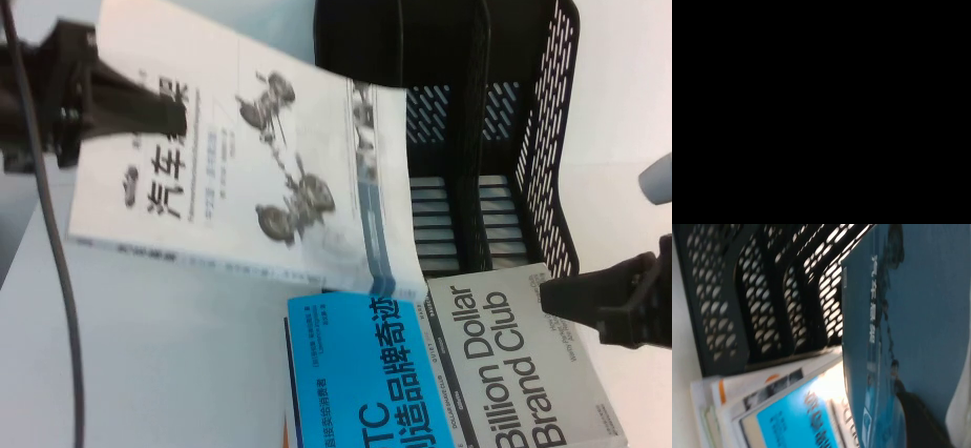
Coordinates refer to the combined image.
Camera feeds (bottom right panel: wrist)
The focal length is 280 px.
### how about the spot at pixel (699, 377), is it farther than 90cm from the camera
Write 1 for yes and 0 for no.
0

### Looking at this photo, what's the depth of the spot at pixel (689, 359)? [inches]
15.0in

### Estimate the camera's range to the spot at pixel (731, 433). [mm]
288mm

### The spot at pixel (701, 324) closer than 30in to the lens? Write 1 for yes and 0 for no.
1

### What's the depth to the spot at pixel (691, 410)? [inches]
14.3in

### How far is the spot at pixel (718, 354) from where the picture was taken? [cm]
36.7cm

